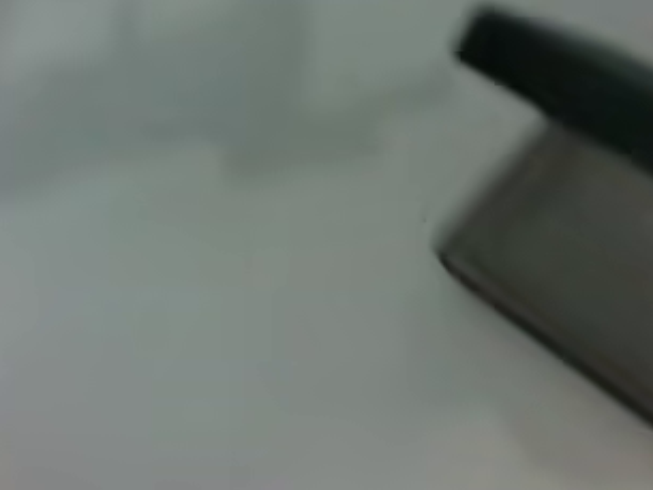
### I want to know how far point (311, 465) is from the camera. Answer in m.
0.380

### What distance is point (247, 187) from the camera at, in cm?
44.3

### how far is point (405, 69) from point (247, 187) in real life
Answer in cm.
6.7

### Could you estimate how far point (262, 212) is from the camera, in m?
0.434

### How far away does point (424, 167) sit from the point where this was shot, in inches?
16.2

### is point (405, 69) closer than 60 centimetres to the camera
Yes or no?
yes

